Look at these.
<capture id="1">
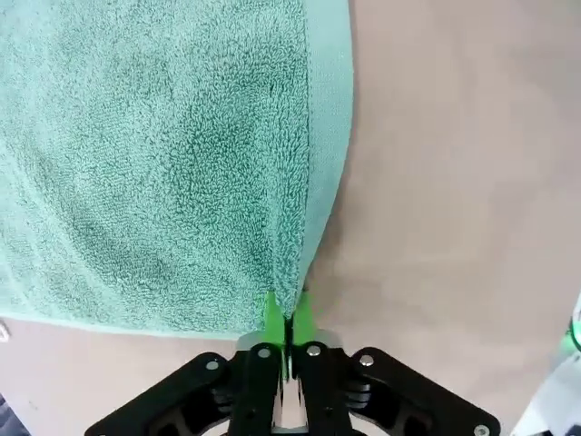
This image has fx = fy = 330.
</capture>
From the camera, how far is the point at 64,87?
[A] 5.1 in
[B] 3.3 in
[A]
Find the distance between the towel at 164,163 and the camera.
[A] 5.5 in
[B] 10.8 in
[A]
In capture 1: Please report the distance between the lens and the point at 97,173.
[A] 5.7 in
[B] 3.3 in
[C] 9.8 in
[A]
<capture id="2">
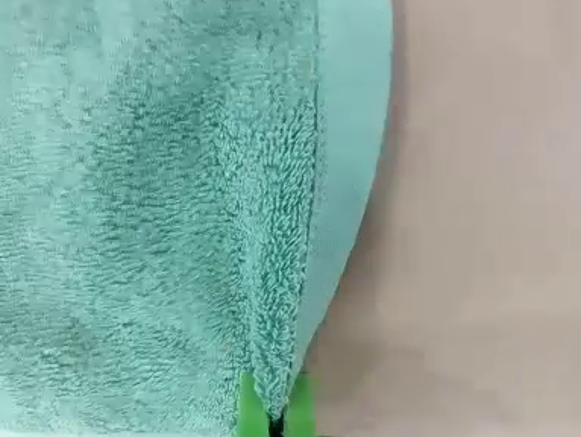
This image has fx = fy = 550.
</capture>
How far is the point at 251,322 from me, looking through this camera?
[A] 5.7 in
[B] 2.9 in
[A]
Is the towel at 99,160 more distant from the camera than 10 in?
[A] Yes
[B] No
[B]
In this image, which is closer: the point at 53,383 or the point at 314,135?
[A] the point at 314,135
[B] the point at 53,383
[A]
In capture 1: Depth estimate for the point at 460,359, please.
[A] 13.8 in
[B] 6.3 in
[B]
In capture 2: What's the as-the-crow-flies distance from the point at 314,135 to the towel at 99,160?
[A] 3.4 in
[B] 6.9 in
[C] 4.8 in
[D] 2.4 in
[D]
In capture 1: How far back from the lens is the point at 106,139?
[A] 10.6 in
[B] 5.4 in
[B]
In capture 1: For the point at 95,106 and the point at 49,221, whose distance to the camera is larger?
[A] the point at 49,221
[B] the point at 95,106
[A]
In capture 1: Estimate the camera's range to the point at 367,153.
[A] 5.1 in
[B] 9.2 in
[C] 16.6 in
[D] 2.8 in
[A]
